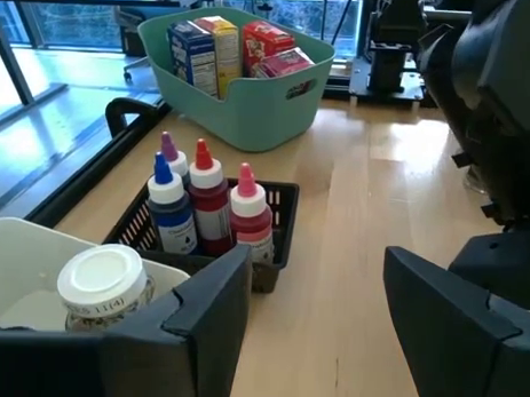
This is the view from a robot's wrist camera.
Q1. Please tell me if, in the camera image, the end effector must shift up or down to be aimed at the white lid at (102,277).
A1. down

Q2. how far do the fingers have to go forward to get to the black basket at (133,232)
Give it in millimetres.
A2. 214

Q3. Should the jaws be shifted right to match up with the black basket at (133,232)? (yes/no)
A3. No.

Q4. The white lid at (102,277) — how far ahead of the fingertips along the approach axis? Give it in millimetres.
A4. 75

Q5. Camera view: the white lid at (102,277) left or right of the gripper?
A5. left

